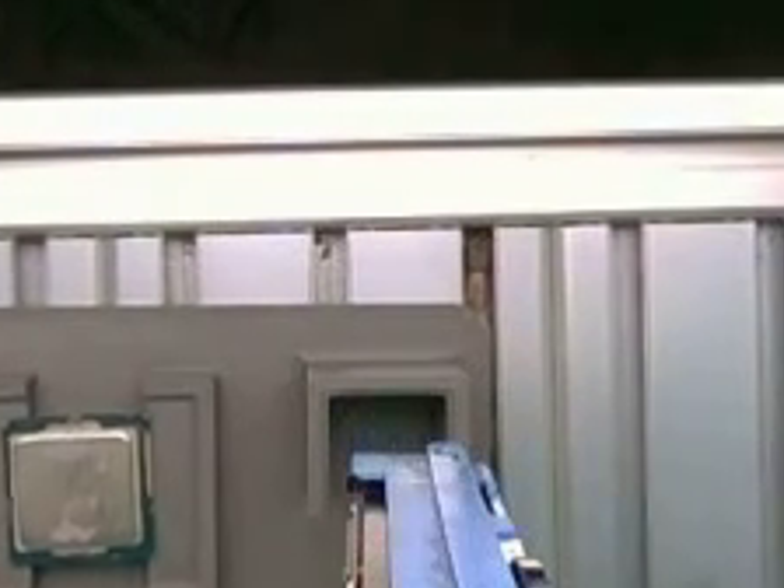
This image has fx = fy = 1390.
Toward which side of the frame must the disk be moved to get to the processor chip? Say left or right.
Left.
Does the processor chip exceed the width that fits between gripper fingers opened to 2 inches? True or false?
False.
Is the disk positioned nearer to the camera than the processor chip, or farther away from it? Answer with closer or farther.
Closer.
